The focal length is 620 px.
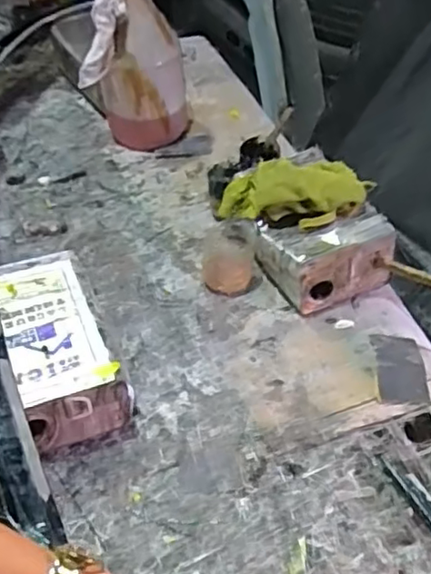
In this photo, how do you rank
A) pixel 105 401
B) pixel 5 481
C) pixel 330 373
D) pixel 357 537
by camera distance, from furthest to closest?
1. pixel 330 373
2. pixel 105 401
3. pixel 357 537
4. pixel 5 481

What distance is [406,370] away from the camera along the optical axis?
823 mm

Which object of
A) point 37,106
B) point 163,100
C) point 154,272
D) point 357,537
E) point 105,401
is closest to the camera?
point 357,537

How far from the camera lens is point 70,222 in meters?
1.094

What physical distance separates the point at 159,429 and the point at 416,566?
13.30 inches

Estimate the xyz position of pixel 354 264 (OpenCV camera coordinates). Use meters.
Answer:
(0.202, -0.030, 0.899)

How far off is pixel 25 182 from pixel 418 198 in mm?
1188

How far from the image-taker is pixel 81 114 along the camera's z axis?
1377 mm

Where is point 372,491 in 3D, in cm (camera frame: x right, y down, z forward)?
(18.5, 24.3, 70.2)

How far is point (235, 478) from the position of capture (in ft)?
2.332

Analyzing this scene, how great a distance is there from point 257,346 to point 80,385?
28.2cm

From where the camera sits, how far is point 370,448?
0.746m

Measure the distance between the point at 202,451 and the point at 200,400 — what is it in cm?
8.2

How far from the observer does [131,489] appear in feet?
2.299

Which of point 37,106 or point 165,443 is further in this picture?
point 37,106

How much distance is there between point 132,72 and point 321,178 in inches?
17.27

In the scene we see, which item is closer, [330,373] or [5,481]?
[5,481]

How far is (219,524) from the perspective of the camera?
0.665 m

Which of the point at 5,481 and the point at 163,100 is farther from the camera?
the point at 163,100

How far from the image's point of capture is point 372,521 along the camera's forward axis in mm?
668

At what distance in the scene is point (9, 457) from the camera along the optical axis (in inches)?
24.00

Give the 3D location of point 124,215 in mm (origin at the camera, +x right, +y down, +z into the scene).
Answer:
(-161, -122, 1118)

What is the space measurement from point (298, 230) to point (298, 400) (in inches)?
10.38
